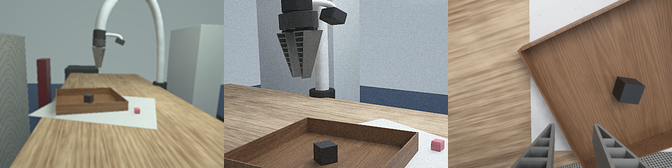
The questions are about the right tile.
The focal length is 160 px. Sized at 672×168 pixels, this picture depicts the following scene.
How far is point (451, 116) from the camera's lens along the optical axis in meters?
0.275

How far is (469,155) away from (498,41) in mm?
234

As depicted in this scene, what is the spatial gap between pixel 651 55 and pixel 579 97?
129mm

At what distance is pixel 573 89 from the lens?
0.854 feet

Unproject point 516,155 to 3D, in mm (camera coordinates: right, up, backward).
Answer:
(-86, -142, -315)

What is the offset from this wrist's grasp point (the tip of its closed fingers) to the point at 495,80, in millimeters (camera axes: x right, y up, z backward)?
(-115, 45, -125)

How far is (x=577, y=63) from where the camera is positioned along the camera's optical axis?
0.802 feet

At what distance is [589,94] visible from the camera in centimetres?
26.6

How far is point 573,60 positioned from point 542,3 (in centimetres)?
9.0

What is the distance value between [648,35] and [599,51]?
0.074 meters

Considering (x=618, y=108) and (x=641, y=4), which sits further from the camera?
(x=618, y=108)

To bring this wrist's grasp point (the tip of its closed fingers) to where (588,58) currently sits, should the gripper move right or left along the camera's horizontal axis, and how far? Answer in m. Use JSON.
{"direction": "right", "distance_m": 0.033}

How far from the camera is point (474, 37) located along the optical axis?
227mm

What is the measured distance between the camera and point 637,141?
1.011ft

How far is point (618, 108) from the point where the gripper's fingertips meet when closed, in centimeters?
17.5

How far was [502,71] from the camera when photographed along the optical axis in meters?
0.248

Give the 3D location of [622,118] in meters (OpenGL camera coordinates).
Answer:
(0.113, -0.063, -0.287)

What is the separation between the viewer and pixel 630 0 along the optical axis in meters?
0.214

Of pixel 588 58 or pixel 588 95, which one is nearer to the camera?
pixel 588 58

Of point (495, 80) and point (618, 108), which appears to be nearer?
point (495, 80)

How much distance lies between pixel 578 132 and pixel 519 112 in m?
0.114

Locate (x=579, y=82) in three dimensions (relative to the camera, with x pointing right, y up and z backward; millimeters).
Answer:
(32, 3, -256)

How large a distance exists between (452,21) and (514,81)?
117mm

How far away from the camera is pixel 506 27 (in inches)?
8.82
